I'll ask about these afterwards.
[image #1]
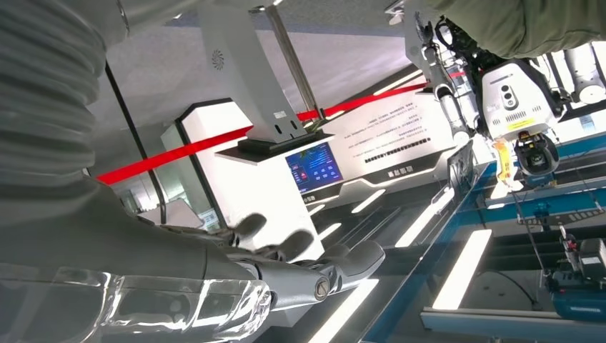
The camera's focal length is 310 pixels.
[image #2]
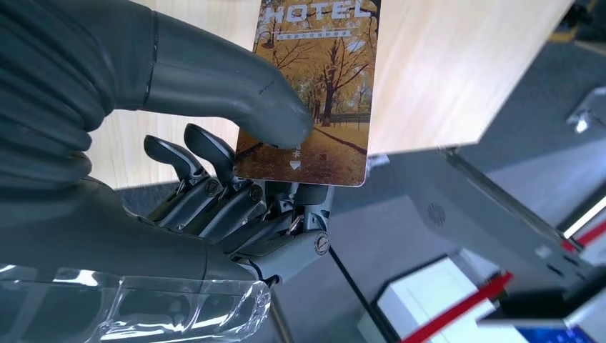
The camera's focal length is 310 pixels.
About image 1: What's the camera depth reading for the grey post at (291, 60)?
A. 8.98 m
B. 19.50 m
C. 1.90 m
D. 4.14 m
C
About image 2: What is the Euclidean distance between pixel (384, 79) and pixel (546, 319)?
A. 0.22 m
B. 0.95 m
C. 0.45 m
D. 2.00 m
B
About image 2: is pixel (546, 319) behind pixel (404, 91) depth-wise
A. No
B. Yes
B
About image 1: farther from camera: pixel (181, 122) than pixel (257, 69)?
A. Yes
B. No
A
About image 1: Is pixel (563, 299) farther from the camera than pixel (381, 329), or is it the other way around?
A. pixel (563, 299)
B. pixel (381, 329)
B
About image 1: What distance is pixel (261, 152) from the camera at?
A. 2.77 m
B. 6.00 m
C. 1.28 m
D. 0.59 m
C
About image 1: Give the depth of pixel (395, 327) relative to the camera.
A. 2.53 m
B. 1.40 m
A
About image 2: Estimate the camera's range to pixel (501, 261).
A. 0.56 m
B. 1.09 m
B
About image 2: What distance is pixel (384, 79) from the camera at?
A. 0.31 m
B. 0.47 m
A
